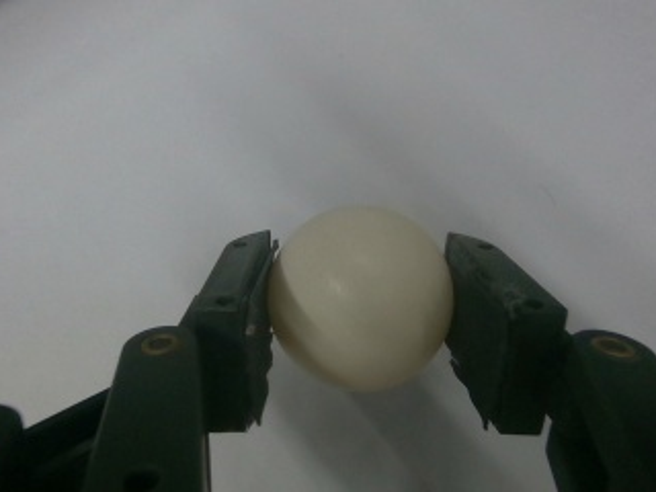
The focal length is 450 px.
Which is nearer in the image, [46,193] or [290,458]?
[290,458]

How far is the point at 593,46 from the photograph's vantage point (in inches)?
6.79

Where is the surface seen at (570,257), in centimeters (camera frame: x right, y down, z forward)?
(7.7, 0.4, 14.4)

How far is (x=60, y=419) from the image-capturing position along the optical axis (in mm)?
62

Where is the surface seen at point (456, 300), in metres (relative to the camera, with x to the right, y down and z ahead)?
(0.026, 0.011, 0.091)

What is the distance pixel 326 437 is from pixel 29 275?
108mm

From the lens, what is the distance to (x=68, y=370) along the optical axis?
0.132m

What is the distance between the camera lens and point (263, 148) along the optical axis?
157mm

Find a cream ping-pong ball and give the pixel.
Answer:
(361, 298)

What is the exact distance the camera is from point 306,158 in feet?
0.512

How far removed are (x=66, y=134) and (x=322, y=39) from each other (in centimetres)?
10.3

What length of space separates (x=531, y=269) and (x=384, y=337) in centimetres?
8.4

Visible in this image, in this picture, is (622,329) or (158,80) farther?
(158,80)

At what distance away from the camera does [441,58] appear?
17.1 cm

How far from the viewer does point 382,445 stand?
0.125 meters

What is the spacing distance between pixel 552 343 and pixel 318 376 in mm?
42

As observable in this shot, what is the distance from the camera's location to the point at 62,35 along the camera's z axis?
0.175m

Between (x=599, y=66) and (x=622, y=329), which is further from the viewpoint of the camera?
(x=599, y=66)
